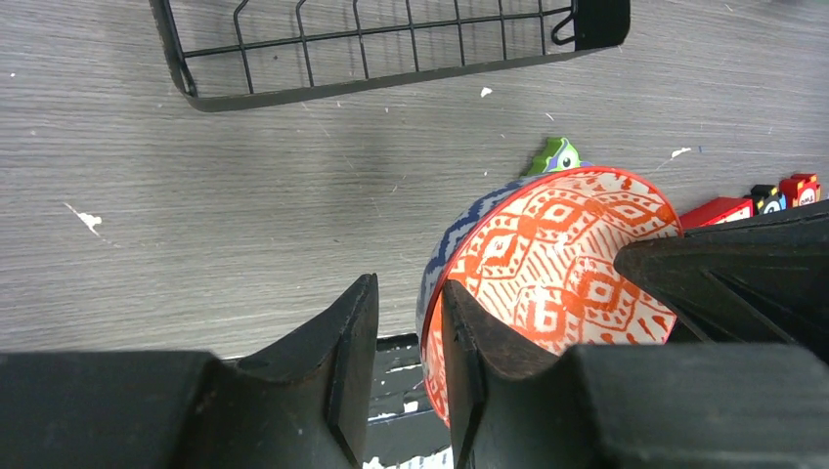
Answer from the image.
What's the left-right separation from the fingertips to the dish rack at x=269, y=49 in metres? 0.089m left
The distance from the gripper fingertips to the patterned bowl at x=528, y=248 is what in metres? 0.053m
